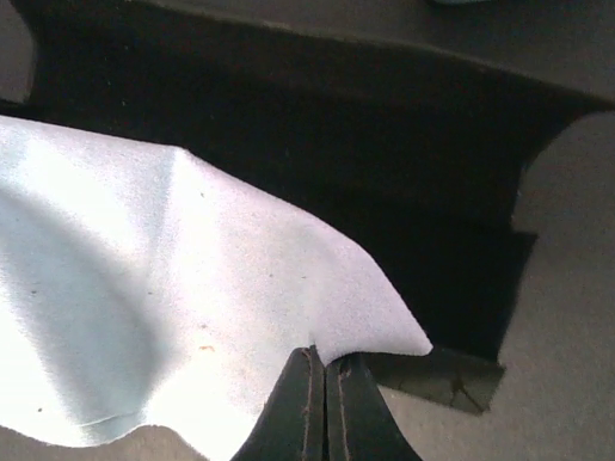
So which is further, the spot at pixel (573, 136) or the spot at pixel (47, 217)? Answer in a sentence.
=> Comparing the spot at pixel (47, 217) and the spot at pixel (573, 136), the more distant object is the spot at pixel (573, 136).
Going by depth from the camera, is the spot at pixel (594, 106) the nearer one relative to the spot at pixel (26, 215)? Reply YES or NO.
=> NO.
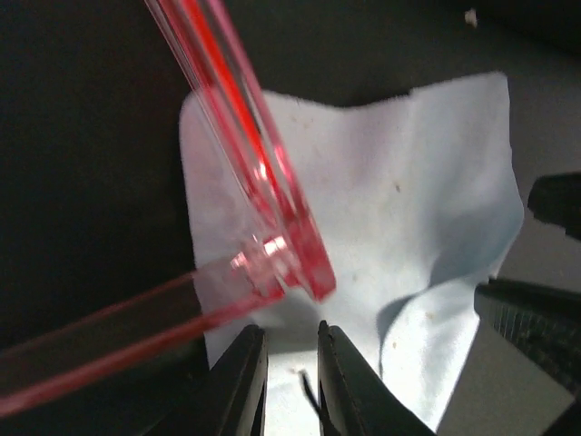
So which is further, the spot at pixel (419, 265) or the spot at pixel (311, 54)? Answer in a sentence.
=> Comparing the spot at pixel (311, 54) and the spot at pixel (419, 265), the more distant object is the spot at pixel (419, 265).
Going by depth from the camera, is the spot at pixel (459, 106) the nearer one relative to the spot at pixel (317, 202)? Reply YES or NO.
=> NO.
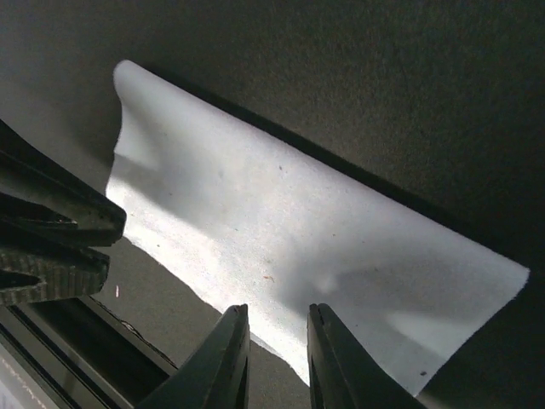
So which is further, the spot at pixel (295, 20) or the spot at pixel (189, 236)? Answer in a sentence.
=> Comparing the spot at pixel (189, 236) and the spot at pixel (295, 20), the more distant object is the spot at pixel (189, 236).
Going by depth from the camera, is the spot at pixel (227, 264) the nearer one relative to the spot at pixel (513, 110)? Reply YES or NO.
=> NO.
